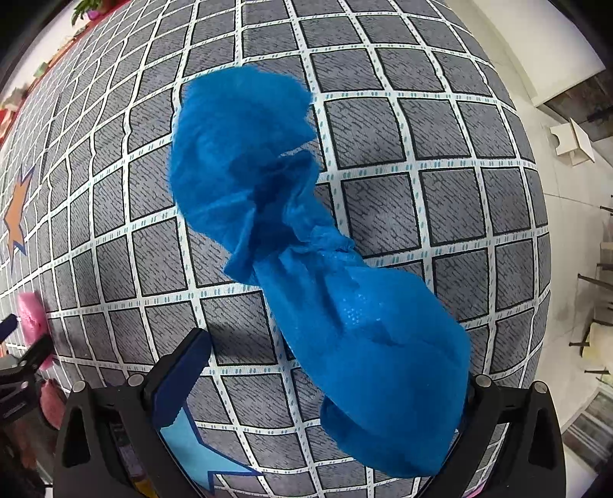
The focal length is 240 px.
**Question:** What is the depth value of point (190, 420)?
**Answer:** Point (190, 420) has a depth from the camera of 11.8 centimetres.

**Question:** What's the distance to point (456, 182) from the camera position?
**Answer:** Point (456, 182) is at a depth of 9.9 centimetres.

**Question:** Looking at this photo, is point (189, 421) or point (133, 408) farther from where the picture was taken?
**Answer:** Between point (189, 421) and point (133, 408), the object deeper in the scene is point (189, 421).

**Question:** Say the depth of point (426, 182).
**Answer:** The distance between the lens and point (426, 182) is 10.0 centimetres.

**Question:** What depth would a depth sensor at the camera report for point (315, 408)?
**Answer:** Judging by eye, point (315, 408) is 11.1 centimetres from the camera.

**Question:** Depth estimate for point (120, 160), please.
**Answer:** The z-distance from the camera to point (120, 160) is 10.7 centimetres.

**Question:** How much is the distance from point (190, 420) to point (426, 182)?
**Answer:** The vector from point (190, 420) to point (426, 182) has a length of 20.0 centimetres.

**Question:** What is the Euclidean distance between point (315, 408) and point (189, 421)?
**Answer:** As the crow flies, point (315, 408) to point (189, 421) is 9.0 centimetres.

